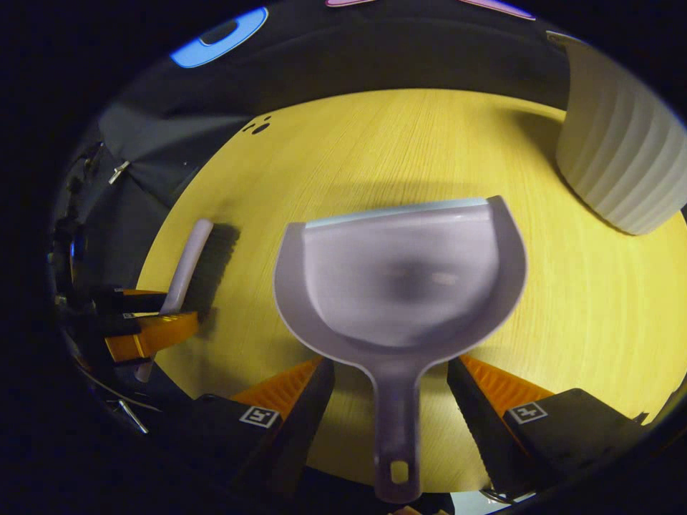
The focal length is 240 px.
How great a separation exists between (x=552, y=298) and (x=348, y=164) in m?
0.281

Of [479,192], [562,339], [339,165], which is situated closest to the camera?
[562,339]

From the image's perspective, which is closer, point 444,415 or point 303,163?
point 444,415

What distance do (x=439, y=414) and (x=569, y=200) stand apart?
0.910ft

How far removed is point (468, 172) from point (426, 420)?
0.905 feet

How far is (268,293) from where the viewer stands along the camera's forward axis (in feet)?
0.746

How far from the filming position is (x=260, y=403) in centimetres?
8.8

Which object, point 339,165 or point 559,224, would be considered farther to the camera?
point 339,165

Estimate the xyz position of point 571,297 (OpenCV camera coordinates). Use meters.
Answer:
(0.192, 0.039, 0.119)

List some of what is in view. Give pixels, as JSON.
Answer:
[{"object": "white ribbed garbage bin", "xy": [626, 164]}, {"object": "broom", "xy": [188, 261]}, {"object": "lilac dustpan", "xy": [401, 280]}]

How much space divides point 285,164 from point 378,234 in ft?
0.736

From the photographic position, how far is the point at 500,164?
0.197 meters

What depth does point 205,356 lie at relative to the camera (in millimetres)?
229

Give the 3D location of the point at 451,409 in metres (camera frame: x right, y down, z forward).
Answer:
(0.075, 0.133, 0.123)

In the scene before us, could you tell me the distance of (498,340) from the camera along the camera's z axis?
0.135m

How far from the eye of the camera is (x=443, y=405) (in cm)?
12.7

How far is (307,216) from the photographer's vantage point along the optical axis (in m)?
0.254

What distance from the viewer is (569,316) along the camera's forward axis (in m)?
0.114
